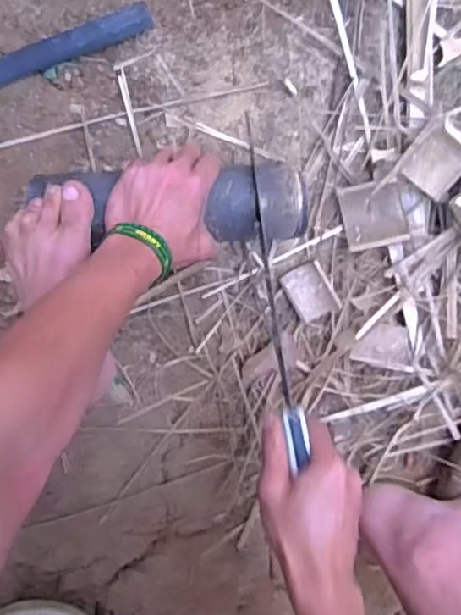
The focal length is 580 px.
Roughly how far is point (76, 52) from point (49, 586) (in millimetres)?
593

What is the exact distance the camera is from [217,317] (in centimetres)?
65.9

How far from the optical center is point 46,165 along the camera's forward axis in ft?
1.943

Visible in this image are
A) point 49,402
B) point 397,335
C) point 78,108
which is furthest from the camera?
point 397,335

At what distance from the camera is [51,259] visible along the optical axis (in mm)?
516

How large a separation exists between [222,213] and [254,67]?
17.1cm

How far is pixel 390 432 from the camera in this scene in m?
0.707

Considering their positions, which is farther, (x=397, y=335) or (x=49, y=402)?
(x=397, y=335)

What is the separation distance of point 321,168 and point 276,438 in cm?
28.3

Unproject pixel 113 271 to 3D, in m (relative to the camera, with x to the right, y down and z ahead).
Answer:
(-0.091, -0.030, 0.445)

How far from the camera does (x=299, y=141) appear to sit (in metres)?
0.614

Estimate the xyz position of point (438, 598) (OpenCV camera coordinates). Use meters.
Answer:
(0.194, 0.268, 0.613)

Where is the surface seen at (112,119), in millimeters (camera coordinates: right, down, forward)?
(-126, -201, 587)

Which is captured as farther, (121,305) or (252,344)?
(252,344)

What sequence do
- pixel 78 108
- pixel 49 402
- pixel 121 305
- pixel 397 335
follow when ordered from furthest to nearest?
pixel 397 335, pixel 78 108, pixel 121 305, pixel 49 402

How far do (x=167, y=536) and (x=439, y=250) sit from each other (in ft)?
1.475

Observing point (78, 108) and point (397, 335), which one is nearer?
point (78, 108)

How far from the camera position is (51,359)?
360 millimetres

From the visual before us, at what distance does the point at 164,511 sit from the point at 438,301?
1.287ft

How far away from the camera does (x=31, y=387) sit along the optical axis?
339 millimetres

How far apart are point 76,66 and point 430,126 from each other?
367 millimetres

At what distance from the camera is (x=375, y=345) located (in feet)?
2.189

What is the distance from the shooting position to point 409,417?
700 mm
